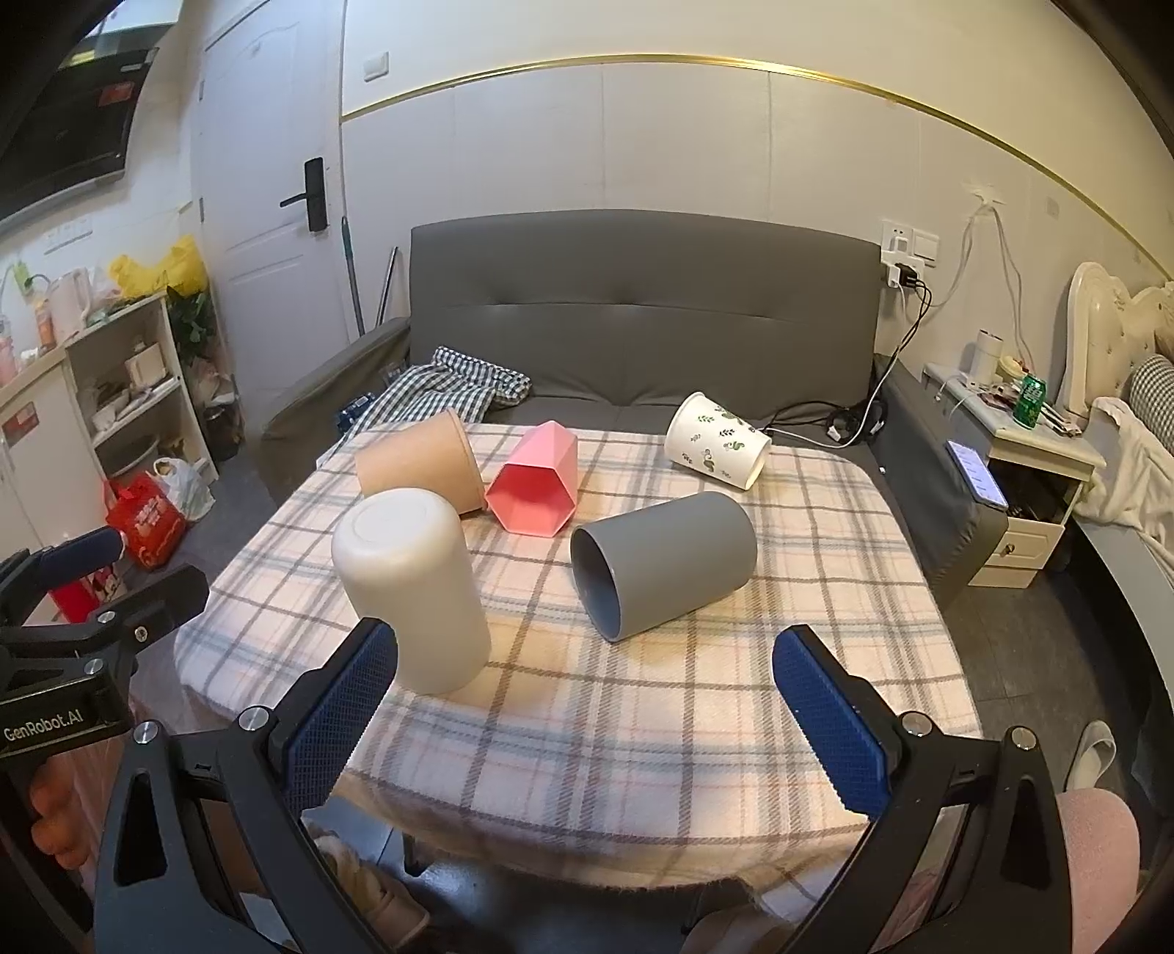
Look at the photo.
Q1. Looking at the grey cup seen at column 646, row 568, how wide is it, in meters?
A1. About 0.065 meters.

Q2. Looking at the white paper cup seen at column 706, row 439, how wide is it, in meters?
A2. About 0.058 meters.

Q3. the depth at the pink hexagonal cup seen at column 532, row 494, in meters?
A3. Its depth is about 0.360 meters.

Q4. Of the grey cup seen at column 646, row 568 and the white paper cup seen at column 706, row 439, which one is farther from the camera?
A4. That's the white paper cup.

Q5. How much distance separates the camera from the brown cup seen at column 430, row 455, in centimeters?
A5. It's 31.3 centimeters away.

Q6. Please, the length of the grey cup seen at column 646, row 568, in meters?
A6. 0.117 meters or so.

